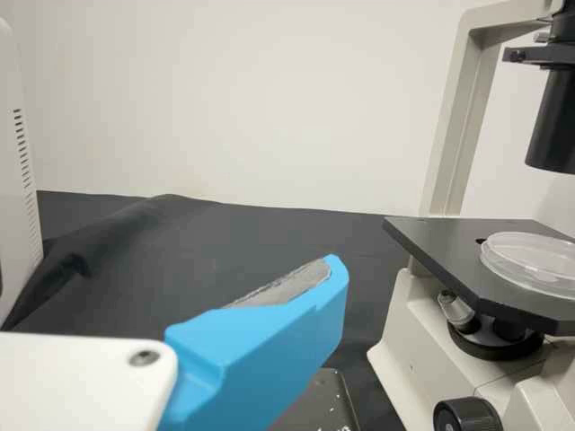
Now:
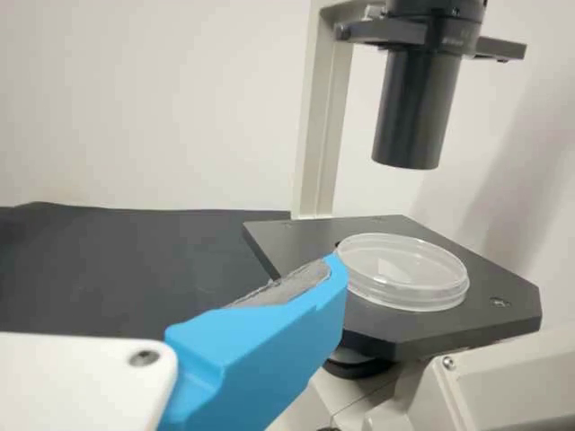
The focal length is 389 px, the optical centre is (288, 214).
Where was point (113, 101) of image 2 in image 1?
[239, 109]
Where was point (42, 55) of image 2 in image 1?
[185, 69]
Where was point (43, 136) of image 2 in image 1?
[180, 139]
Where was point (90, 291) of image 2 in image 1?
[226, 271]
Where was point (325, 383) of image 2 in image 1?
[464, 361]
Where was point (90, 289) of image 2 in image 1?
[226, 269]
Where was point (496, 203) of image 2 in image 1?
out of view
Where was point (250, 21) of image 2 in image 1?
[366, 33]
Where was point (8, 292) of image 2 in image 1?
[164, 266]
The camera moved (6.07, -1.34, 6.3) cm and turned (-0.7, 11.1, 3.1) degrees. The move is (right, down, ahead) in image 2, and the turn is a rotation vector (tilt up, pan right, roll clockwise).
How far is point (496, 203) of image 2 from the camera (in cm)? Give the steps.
In image 1: out of view, so can't triangulate
Depth ≈ 53.4 cm
